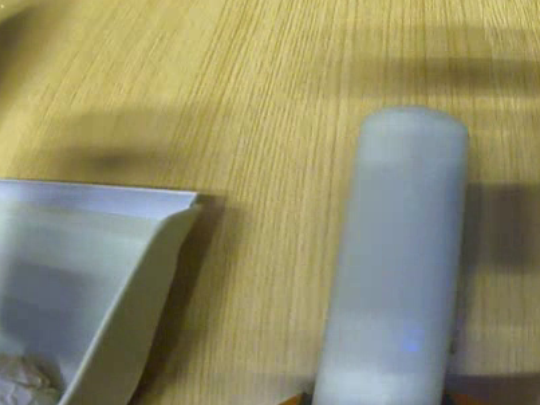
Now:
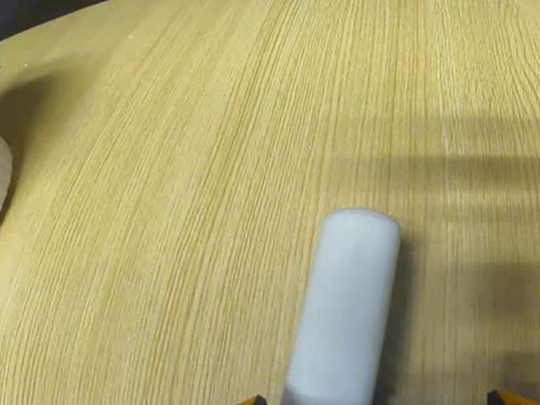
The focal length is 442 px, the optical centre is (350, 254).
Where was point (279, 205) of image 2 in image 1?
[291, 111]
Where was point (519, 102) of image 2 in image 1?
out of view
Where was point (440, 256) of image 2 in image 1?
[498, 168]
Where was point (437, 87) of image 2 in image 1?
out of view
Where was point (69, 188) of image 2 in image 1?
[41, 117]
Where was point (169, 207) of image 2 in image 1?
[155, 123]
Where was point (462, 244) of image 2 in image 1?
[524, 155]
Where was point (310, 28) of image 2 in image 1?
out of view
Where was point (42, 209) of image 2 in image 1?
[12, 145]
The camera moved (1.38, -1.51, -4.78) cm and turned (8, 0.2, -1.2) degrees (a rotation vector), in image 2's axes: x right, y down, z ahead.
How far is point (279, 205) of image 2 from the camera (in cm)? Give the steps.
In image 1: (291, 111)
Lens distortion: too large to triangulate
Depth by eye: about 24.3 cm
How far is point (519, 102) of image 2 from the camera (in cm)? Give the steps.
In image 1: out of view, so can't triangulate
Depth by eye: about 25.7 cm
